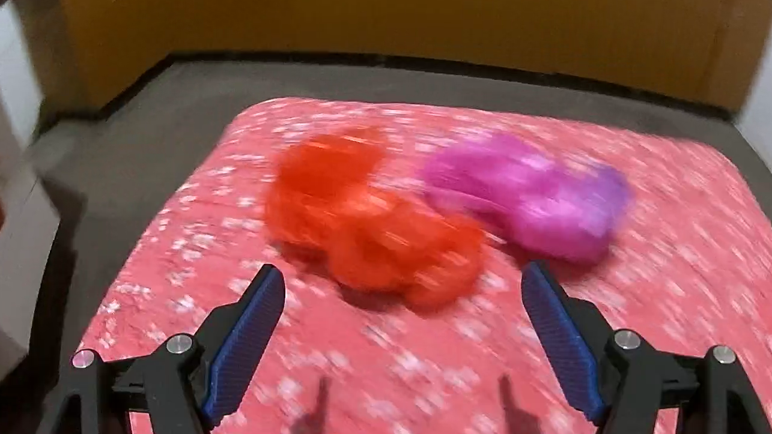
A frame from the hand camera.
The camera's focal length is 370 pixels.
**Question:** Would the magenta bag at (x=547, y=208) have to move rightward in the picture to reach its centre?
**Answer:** no

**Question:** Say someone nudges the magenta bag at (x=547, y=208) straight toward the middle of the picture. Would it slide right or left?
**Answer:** left

